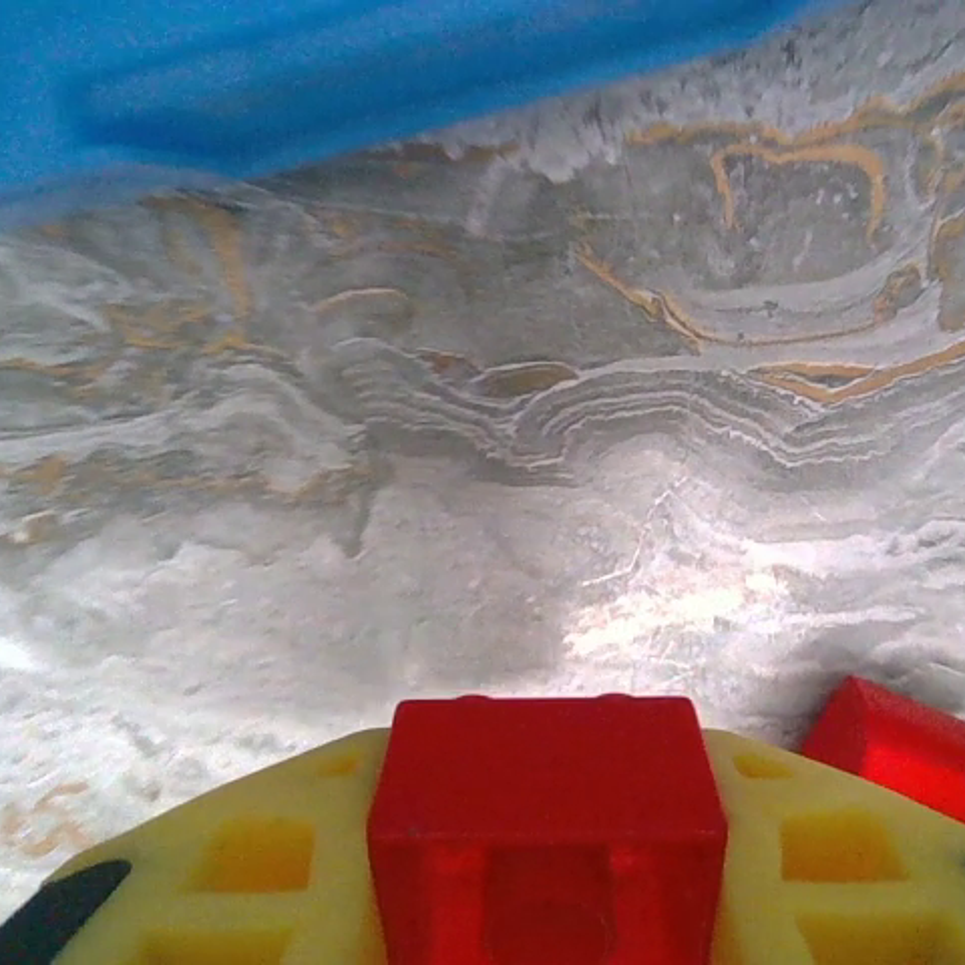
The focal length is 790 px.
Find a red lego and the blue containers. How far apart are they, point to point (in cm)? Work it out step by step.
Red lego: at (547, 795), depth ≈ 6.3 cm
Blue containers: at (179, 81), depth ≈ 6.8 cm
Offset in the image plane ≈ 6.8 cm
Depth offset = 6.8 - 6.3 = 0.5 cm
Distance = √(offset in the image plane² + depth offset²) = √(6.8² + 0.5²) = 6.8 cm
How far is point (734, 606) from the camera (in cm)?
14.8
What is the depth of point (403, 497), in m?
0.137
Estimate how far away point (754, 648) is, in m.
0.151
